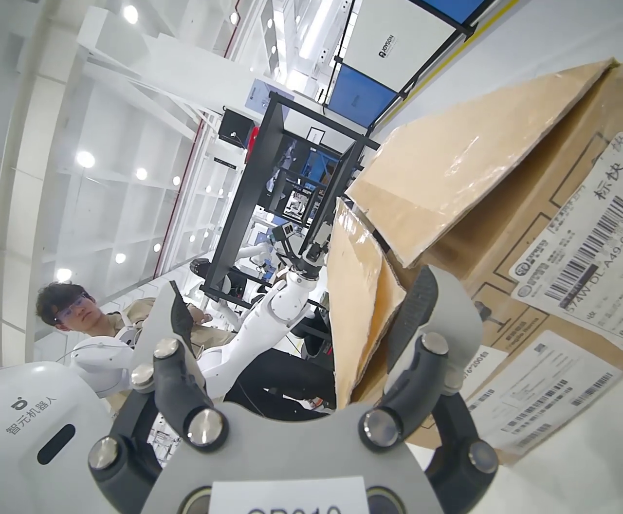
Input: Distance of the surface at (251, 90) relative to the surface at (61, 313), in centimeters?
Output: 399.5 centimeters
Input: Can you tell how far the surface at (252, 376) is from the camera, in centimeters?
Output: 93.0 centimeters
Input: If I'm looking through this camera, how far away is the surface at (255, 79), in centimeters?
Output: 360.9 centimeters
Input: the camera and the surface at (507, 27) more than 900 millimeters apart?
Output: yes
